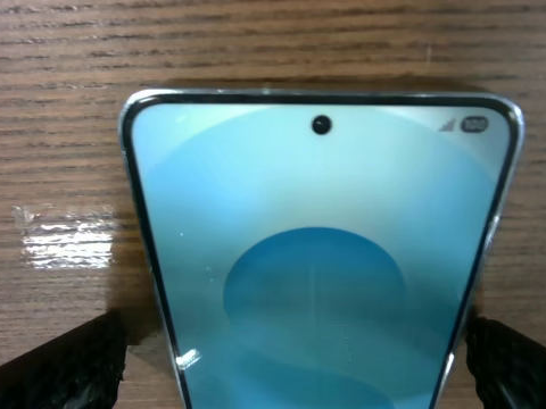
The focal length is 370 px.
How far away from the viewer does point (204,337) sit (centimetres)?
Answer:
9.4cm
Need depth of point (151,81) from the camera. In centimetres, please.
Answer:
7.1cm
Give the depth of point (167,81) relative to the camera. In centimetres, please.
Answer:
7.1cm
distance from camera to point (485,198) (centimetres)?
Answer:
7.3cm
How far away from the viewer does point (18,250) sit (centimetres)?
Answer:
9.1cm
